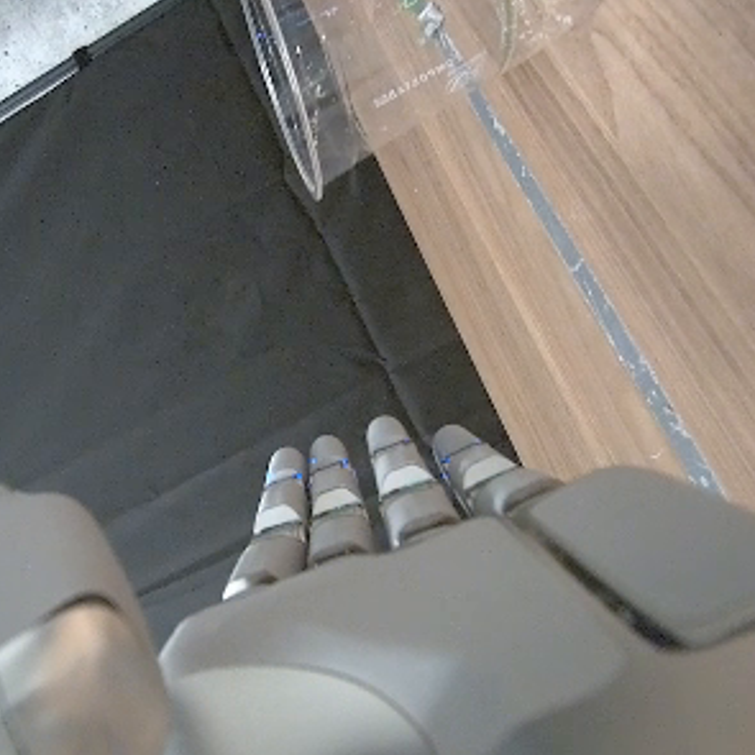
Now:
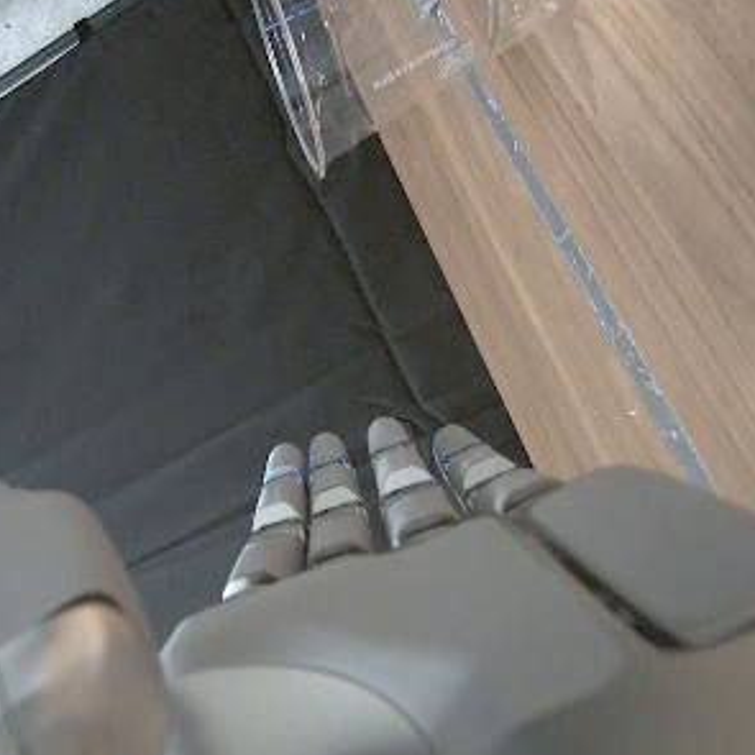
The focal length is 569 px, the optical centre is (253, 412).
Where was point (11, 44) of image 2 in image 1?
[10, 72]
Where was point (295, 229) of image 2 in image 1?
[293, 256]
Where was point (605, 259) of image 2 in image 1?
[624, 290]
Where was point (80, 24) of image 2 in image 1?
[79, 52]
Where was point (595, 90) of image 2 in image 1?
[614, 109]
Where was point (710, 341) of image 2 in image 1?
[749, 381]
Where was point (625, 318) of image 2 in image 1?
[648, 353]
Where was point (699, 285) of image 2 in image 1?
[737, 319]
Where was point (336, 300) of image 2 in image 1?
[335, 329]
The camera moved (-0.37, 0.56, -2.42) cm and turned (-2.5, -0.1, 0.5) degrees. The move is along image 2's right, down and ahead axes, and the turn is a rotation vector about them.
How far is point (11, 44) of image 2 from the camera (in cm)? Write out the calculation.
Match in image 1: (10, 72)
Lens distortion: small, but non-square pixels can throw off triangulation
Estimated depth ≈ 94.8 cm
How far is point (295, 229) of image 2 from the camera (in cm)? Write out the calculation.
Match in image 1: (293, 256)
Lens distortion: small, but non-square pixels can throw off triangulation
Estimated depth ≈ 69.1 cm
